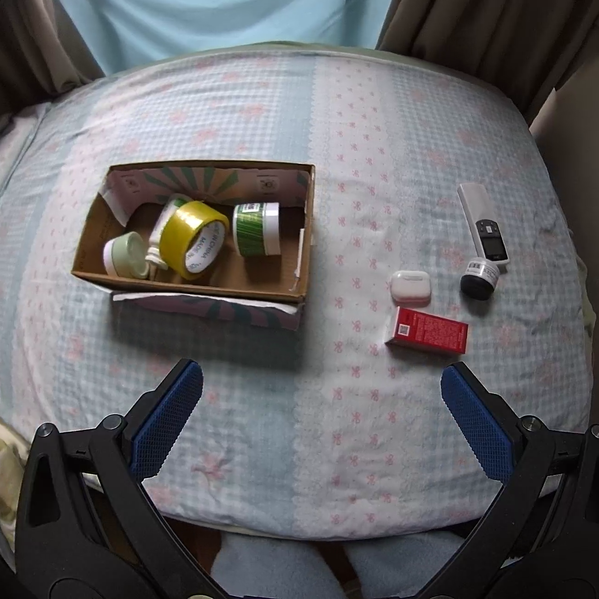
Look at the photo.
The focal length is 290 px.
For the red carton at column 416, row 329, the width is 4.6 cm.
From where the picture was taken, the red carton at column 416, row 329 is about 33.8 cm away.
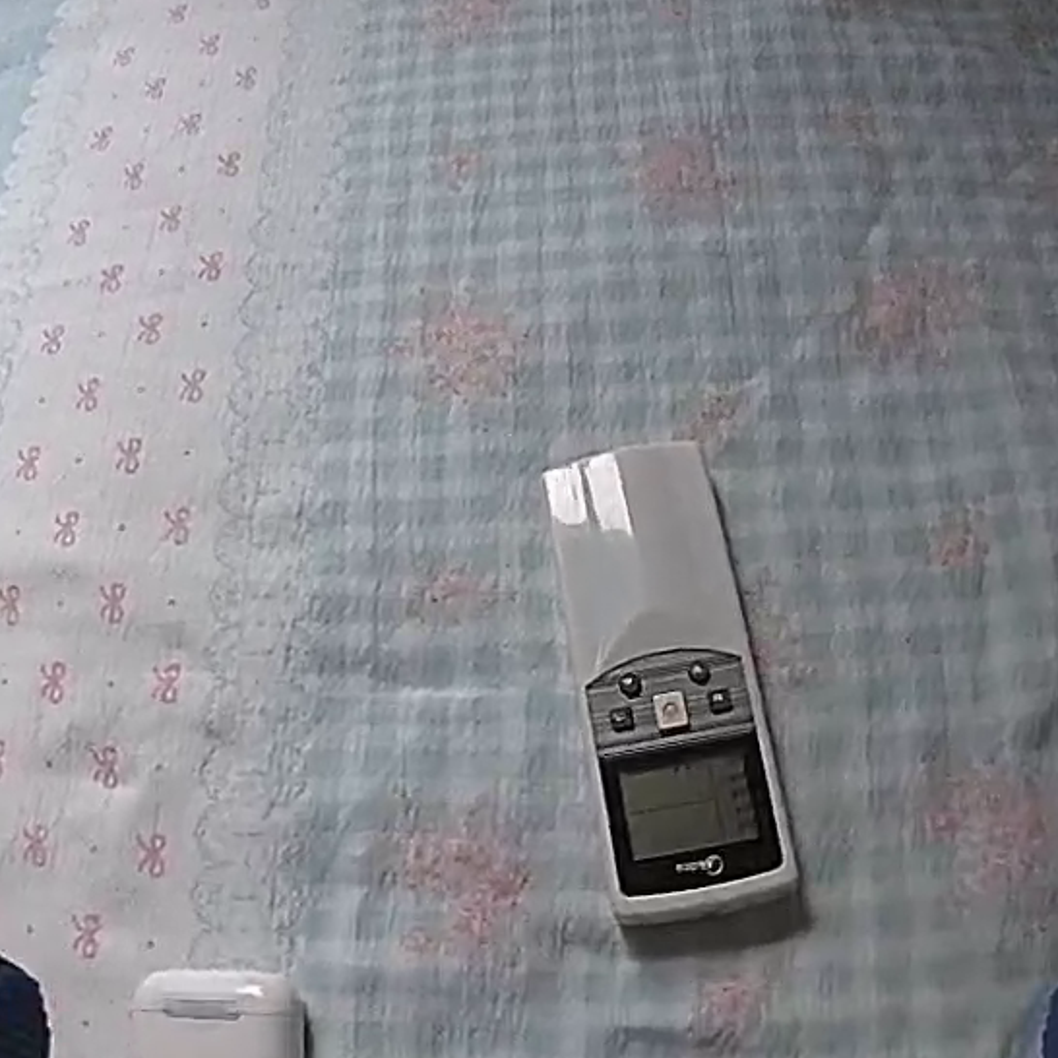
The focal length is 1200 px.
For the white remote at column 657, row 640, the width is 5.4 cm.
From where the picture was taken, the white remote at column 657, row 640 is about 37.5 cm away.
